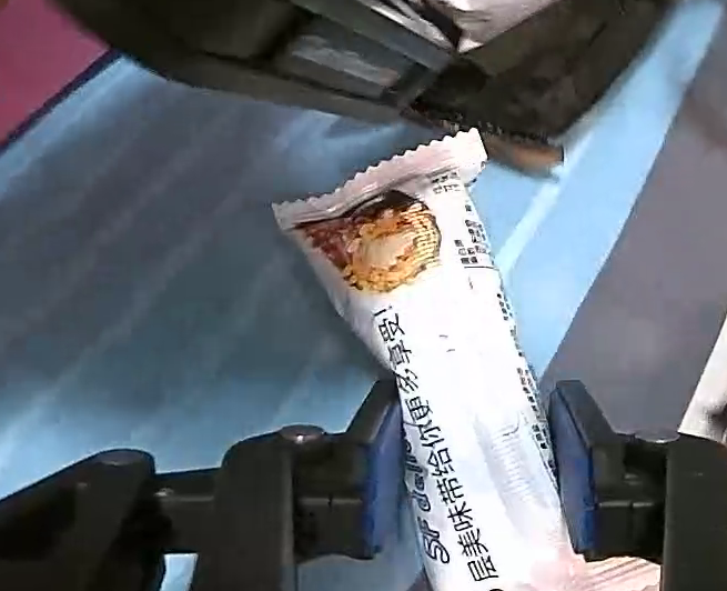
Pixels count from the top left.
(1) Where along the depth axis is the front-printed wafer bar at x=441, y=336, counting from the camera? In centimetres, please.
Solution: 13.9 cm.
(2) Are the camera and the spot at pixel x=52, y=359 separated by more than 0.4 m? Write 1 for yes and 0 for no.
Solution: 0
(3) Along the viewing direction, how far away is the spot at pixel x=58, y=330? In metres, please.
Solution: 0.199 m.
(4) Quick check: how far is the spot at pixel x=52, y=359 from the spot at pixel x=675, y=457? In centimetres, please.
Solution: 15.2 cm.
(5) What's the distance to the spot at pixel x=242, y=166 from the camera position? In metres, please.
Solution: 0.224 m.
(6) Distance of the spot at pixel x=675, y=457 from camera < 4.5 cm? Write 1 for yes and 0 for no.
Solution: 0
